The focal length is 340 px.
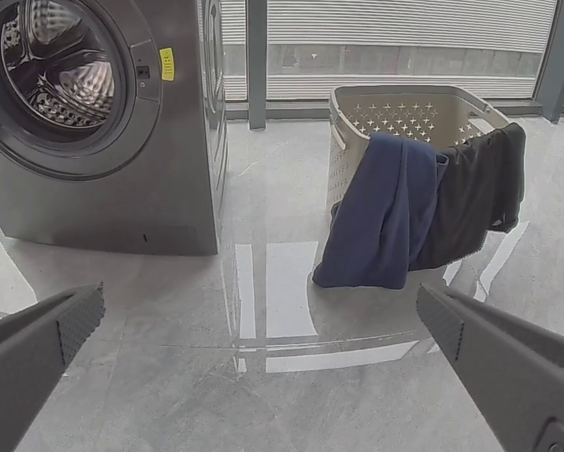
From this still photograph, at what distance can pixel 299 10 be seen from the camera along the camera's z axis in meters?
1.100

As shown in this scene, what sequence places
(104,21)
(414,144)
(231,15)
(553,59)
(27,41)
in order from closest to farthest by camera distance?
(104,21) → (414,144) → (27,41) → (231,15) → (553,59)

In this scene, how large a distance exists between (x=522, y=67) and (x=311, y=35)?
113.3 cm

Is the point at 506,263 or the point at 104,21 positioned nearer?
the point at 104,21

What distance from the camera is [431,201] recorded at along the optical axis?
623 millimetres

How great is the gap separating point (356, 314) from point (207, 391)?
33.3 cm

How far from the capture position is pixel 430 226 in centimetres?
67.7

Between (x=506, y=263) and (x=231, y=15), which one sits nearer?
(x=506, y=263)

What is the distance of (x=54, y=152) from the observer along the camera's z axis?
57.8cm

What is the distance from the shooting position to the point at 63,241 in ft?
2.510

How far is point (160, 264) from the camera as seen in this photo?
79.8cm

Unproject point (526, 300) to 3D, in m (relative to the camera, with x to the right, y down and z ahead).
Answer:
(0.580, 0.212, 0.742)

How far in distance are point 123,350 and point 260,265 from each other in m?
0.353

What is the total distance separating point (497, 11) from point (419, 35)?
1.368ft

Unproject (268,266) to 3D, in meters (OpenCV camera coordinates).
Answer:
(-0.032, 0.097, 0.822)

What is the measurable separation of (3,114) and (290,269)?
0.713 meters

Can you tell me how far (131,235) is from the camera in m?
0.749

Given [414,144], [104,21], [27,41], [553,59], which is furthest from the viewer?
[553,59]

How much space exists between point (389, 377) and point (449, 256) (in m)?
0.290

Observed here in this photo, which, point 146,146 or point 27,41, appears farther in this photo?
point 27,41

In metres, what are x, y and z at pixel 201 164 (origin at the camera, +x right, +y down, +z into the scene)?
(-0.151, -0.111, 0.616)

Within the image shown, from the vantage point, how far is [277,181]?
3.452 feet

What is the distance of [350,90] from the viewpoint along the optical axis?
0.744 meters
